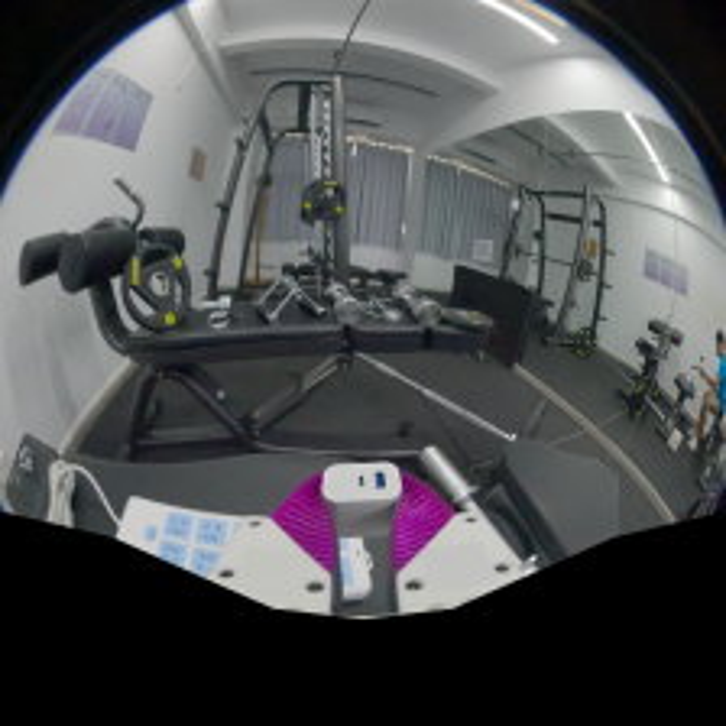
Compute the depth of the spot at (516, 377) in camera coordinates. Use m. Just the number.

2.02

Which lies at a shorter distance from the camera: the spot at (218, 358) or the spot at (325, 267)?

spot at (218, 358)

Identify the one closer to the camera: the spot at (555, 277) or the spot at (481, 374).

spot at (481, 374)

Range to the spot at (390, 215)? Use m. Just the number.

4.01

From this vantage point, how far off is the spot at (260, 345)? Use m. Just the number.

0.68

